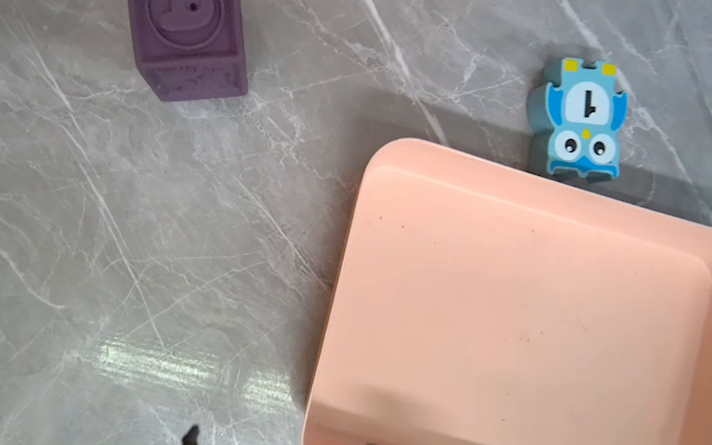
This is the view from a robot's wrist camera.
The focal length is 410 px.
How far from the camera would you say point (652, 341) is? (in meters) Around 0.315 m.
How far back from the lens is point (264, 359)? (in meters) Around 0.254 m.
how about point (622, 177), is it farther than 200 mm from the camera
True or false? True.
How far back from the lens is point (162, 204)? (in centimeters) Around 24.2 cm.
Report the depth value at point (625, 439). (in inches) Around 12.2 in.
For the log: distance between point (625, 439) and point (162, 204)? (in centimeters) Around 33.9 cm.
